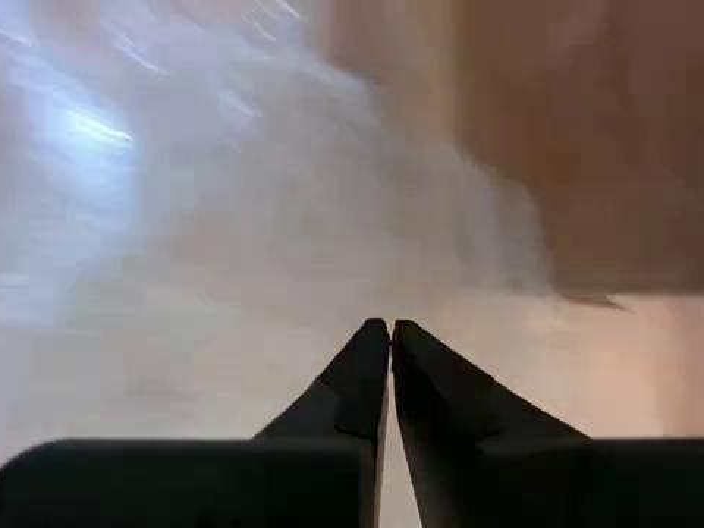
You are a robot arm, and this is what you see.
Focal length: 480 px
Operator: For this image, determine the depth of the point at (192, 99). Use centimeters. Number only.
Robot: 24.3
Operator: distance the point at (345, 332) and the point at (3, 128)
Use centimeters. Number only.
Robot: 19.8
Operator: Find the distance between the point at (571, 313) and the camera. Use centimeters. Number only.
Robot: 23.8
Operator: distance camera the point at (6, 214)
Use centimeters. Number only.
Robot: 23.3
